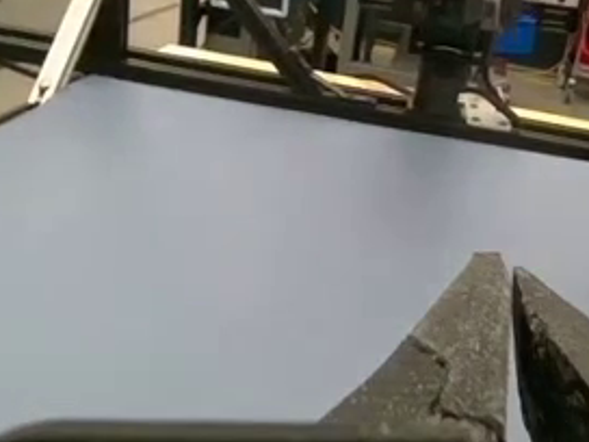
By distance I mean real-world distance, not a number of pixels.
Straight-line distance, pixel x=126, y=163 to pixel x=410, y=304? about 261 mm
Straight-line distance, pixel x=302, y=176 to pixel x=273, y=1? about 2045 mm
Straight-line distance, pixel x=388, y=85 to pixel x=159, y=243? about 400 mm
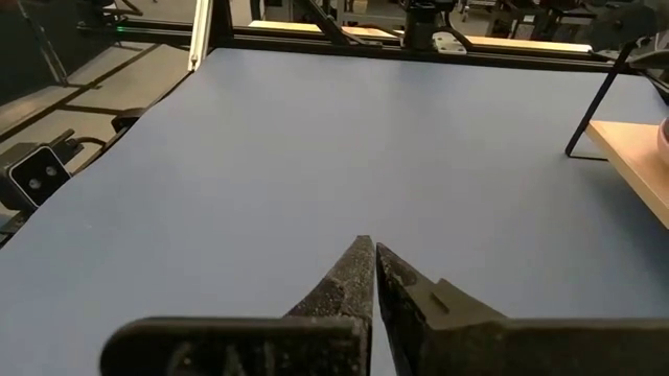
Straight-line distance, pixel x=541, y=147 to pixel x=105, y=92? about 2684 mm
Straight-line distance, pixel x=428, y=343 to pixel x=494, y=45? about 699 mm
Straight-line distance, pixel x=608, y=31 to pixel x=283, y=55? about 471 mm
